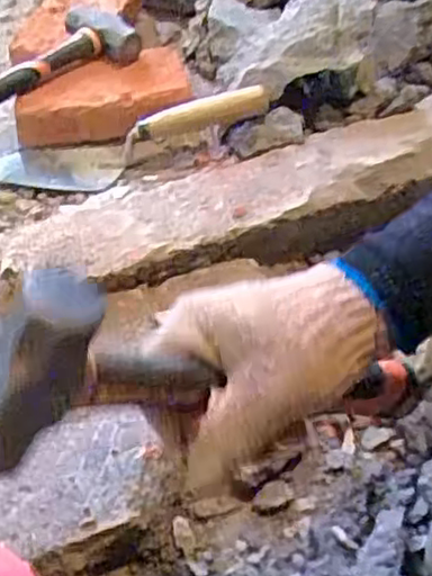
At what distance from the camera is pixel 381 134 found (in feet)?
2.658

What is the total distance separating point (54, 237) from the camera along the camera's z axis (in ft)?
2.378

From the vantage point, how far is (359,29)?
80.3 centimetres

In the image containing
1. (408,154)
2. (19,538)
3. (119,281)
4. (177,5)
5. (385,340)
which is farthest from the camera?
(177,5)

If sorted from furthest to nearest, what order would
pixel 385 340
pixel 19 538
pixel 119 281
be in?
pixel 119 281
pixel 19 538
pixel 385 340

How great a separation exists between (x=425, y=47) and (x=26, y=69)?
0.449m

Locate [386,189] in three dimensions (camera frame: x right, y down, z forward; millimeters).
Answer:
(171, -102, 792)

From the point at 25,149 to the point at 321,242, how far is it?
34.3 cm

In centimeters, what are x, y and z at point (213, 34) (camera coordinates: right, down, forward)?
(-0.4, -31.7, 92.4)

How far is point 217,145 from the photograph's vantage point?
837 millimetres

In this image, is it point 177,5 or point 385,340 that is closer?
point 385,340

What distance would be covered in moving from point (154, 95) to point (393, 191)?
27.5 centimetres

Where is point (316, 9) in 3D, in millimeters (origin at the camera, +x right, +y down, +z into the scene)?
(108, -302, 815)

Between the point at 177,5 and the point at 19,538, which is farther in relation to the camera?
the point at 177,5

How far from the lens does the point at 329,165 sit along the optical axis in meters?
0.777

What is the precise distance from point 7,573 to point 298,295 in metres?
0.242

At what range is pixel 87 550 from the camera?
58.8cm

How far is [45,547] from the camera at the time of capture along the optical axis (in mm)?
577

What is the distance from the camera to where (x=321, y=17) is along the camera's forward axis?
2.659ft

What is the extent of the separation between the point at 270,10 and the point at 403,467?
1.898 feet

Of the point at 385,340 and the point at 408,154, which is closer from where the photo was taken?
the point at 385,340

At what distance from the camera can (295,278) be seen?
41.7 centimetres

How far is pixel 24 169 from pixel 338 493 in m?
0.453
